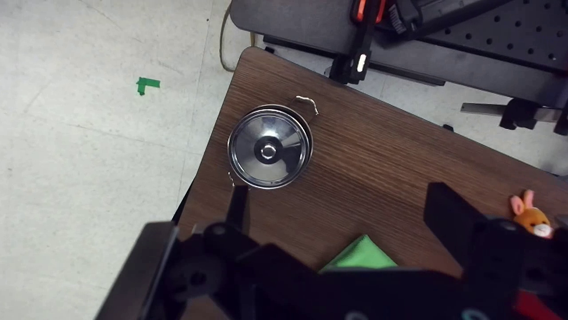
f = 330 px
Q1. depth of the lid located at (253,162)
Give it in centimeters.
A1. 37.9 cm

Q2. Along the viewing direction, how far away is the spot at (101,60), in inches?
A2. 43.8 in

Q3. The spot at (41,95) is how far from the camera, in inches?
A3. 44.9 in

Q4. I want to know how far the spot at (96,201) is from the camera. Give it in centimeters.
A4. 121.6 cm

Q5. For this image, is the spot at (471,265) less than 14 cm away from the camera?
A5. Yes

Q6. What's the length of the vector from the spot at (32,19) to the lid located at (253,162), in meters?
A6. 1.166 m

